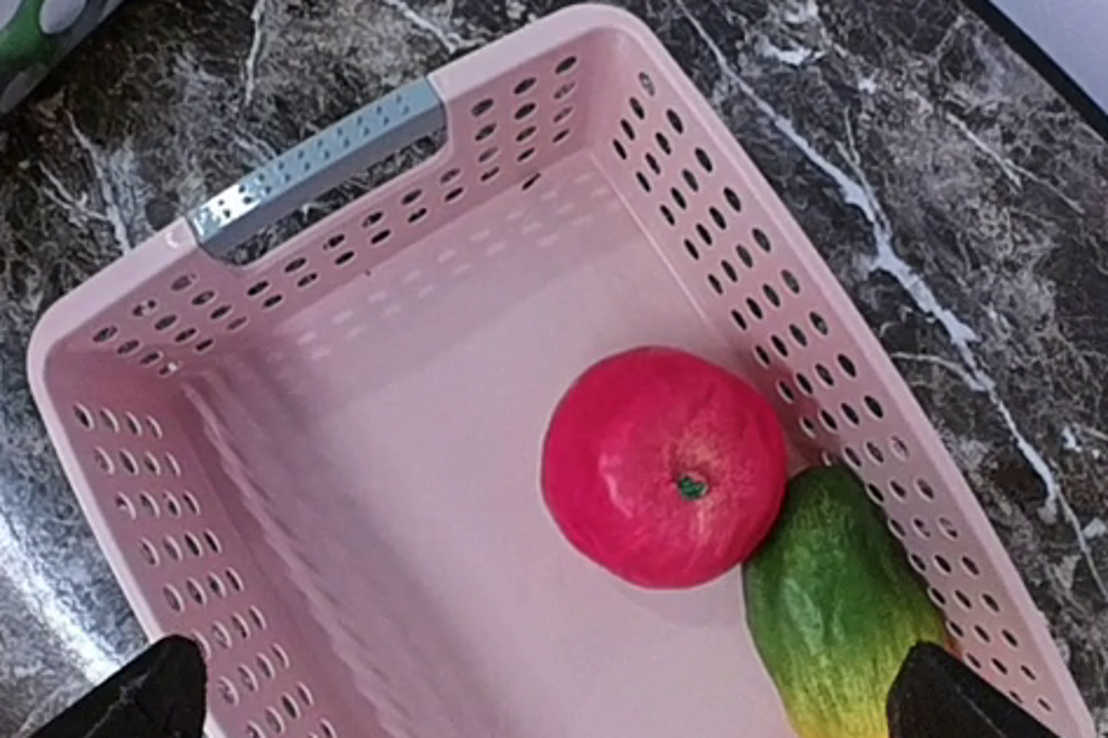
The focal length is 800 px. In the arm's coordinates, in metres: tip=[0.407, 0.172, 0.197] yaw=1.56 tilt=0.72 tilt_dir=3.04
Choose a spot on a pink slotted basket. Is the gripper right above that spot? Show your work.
Pink slotted basket: pixel (296, 432)
Going straight down, the gripper lands at: (513, 582)
Gap right in the picture: about -0.078 m
Gap up in the picture: about 0.051 m
Picture right, in the arm's axes = (cos(yaw), sin(yaw)) = (cos(1.56), sin(1.56)) = (0.011, 1.000)
Picture up, in the arm's axes = (-sin(yaw), cos(yaw)) = (-1.000, 0.011)
Move = gap right * picture right + gap up * picture up = -0.078 * (0.011, 1.000) + 0.051 * (-1.000, 0.011) = (-0.052, -0.077) m
Goal = tip + move = (0.407, 0.172) + (-0.052, -0.077) = (0.355, 0.095) m
Length of the move = sqrt((-0.052)^2 + (-0.077)^2) = 0.093 m
Lined up (within 0.02 m)? 0.093 >= 0.02, so no
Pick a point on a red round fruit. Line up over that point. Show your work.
Red round fruit: pixel (666, 455)
Going straight down, the gripper lands at: (513, 582)
Gap right in the picture: about 0.040 m
Gap up in the picture: about 0.039 m
Picture right, in the arm's axes = (cos(yaw), sin(yaw)) = (cos(1.56), sin(1.56)) = (0.011, 1.000)
Picture up, in the arm's axes = (-sin(yaw), cos(yaw)) = (-1.000, 0.011)
Move = gap right * picture right + gap up * picture up = 0.040 * (0.011, 1.000) + 0.039 * (-1.000, 0.011) = (-0.039, 0.040) m
Goal = tip + move = (0.407, 0.172) + (-0.039, 0.040) = (0.368, 0.212) m
Length of the move = sqrt((-0.039)^2 + 0.040^2) = 0.056 m
Lined up already (within 0.02 m)? 0.056 >= 0.02, so no
